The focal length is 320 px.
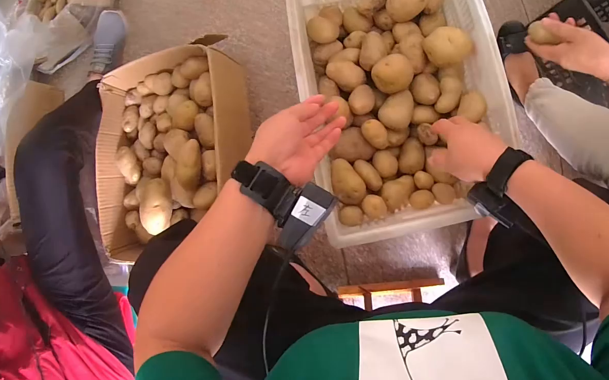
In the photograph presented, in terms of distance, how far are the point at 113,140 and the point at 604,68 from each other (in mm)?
868

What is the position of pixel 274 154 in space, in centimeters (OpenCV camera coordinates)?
(-3.0, -3.4, 30.9)

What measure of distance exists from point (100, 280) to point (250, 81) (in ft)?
1.760

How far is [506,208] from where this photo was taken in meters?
0.311

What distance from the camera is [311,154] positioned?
1.221 ft

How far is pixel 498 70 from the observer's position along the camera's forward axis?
0.389 m

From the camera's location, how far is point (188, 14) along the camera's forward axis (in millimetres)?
734

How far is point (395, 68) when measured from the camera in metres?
0.469

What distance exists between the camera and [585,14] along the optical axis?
34.8 cm

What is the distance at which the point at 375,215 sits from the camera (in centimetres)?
47.7

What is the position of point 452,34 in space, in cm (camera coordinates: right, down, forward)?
(22.6, -25.9, 42.7)

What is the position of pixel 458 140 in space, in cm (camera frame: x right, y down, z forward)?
(18.4, -6.2, 34.8)

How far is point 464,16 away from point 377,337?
541 mm

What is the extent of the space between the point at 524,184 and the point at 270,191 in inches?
10.47

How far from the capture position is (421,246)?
678 mm

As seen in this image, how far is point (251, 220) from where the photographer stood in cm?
29.7
